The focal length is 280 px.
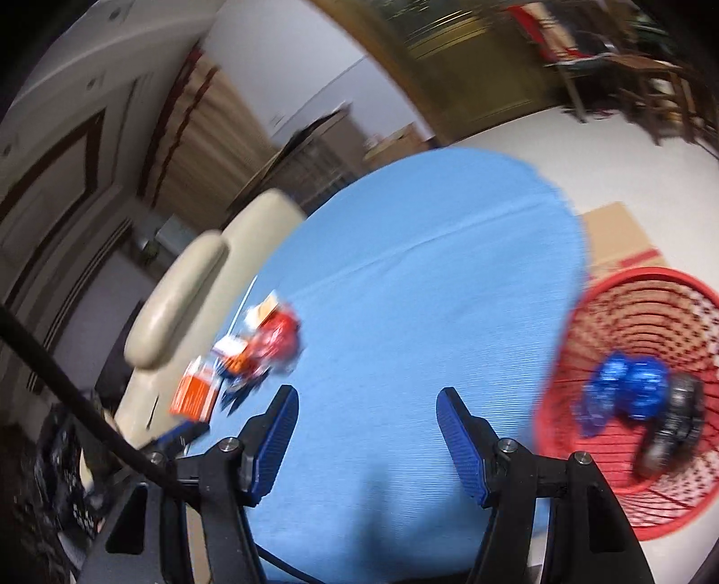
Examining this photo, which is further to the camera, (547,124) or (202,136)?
(202,136)

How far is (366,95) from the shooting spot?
6.112 ft

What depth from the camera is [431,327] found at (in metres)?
0.258

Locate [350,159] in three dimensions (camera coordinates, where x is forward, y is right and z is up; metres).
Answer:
(2.032, -0.112, 1.314)

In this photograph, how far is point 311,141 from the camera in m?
1.761

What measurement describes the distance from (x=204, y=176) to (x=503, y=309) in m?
3.790

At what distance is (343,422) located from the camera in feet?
0.856

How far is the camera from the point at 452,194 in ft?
1.173

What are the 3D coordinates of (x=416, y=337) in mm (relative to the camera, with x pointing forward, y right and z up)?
(263, 51, -20)

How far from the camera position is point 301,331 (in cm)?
40.3

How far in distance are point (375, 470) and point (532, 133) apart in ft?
6.543

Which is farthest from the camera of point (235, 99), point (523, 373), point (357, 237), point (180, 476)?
point (235, 99)

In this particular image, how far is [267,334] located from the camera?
0.358 metres

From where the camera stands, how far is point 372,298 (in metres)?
0.340

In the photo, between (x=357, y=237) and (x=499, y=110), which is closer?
(x=357, y=237)

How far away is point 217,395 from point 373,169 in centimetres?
215.1

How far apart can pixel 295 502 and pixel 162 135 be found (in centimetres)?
396.2

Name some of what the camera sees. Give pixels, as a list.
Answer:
- red mesh basket [579, 431]
- black bag [674, 431]
- flat cardboard box [615, 233]
- crumpled blue bag [629, 391]
